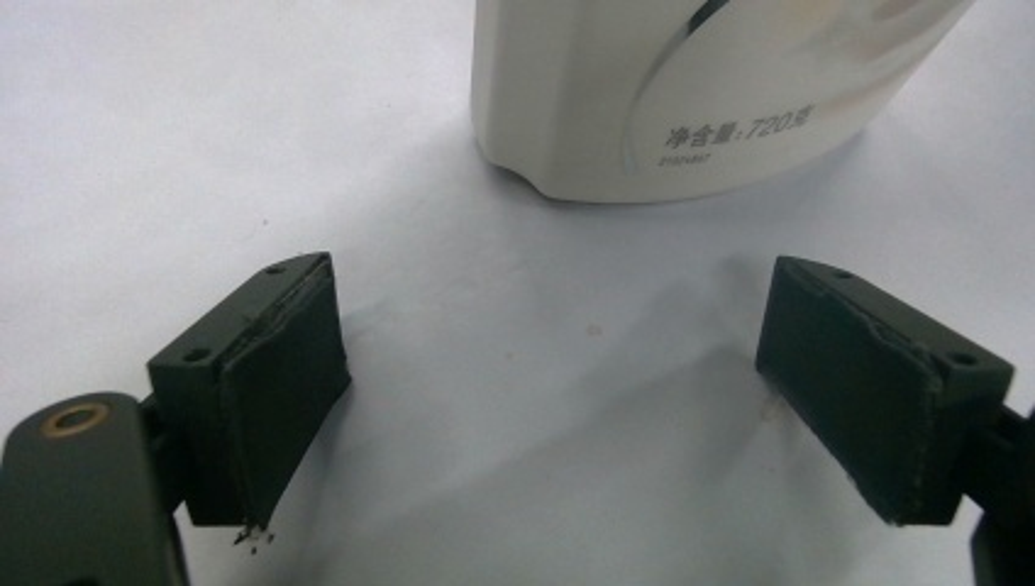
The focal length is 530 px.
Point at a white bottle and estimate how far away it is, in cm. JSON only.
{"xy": [655, 101], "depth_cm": 9.1}
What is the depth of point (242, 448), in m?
0.064
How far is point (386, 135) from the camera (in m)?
0.129
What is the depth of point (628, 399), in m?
0.103
